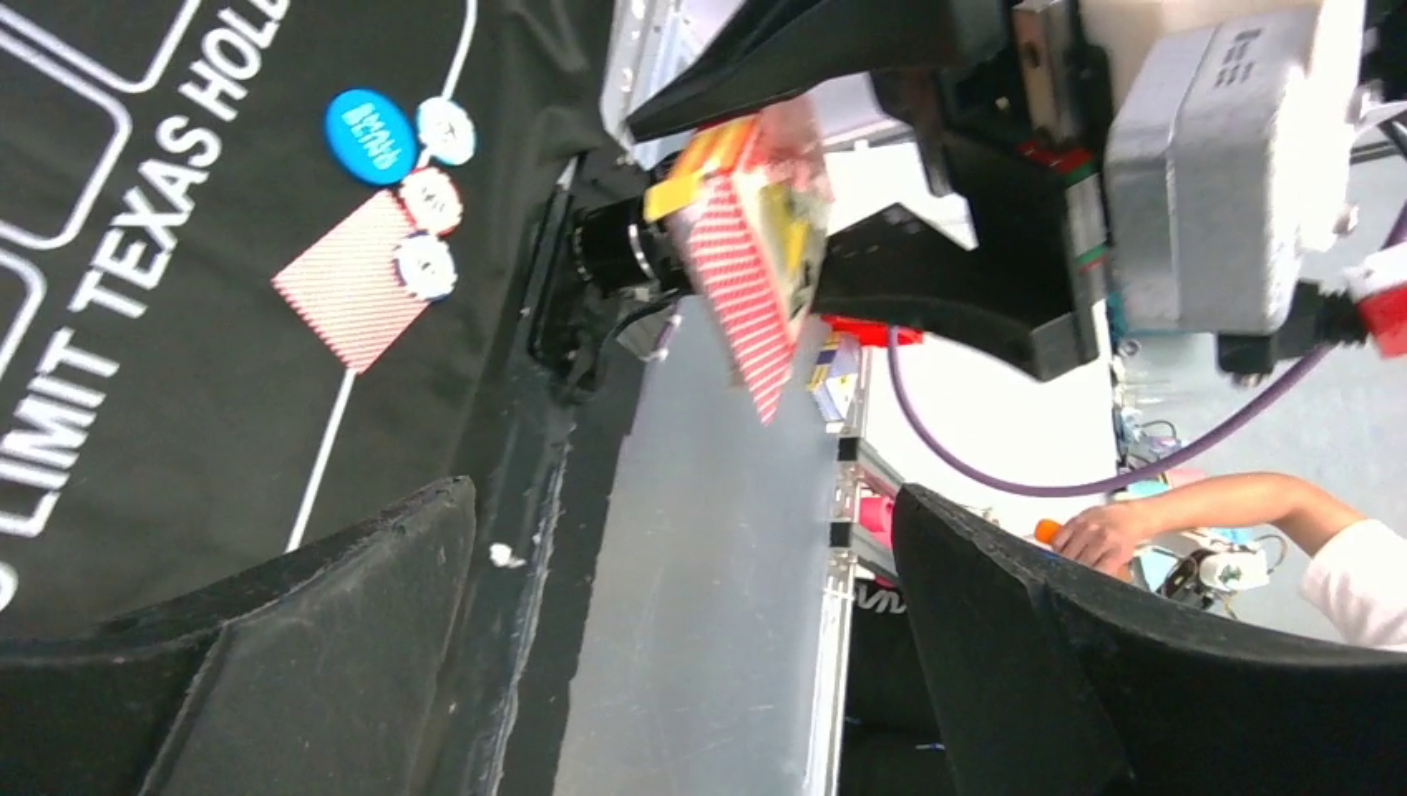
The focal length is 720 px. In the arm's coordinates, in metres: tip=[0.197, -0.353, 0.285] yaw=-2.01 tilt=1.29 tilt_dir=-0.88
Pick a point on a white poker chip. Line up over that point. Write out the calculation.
White poker chip: pixel (427, 272)
Where the gripper would land: (156, 508)
Error right in the image ≈ 0.118 m
Error up in the image ≈ 0.138 m
Image right, in the arm's axes = (cos(yaw), sin(yaw)) = (cos(-2.01), sin(-2.01)) = (-0.425, -0.905)
Image up, in the arm's axes = (-sin(yaw), cos(yaw)) = (0.905, -0.425)
Move = error right × image right + error up × image up = 0.118 × (-0.425, -0.905) + 0.138 × (0.905, -0.425) = (0.075, -0.165) m
Target = tip + move = (0.197, -0.353) + (0.075, -0.165) = (0.272, -0.518) m
Length of the move = √(0.075² + (-0.165)²) = 0.181 m
Lined up already (within 0.02 m)? 0.181 ≥ 0.02, so no
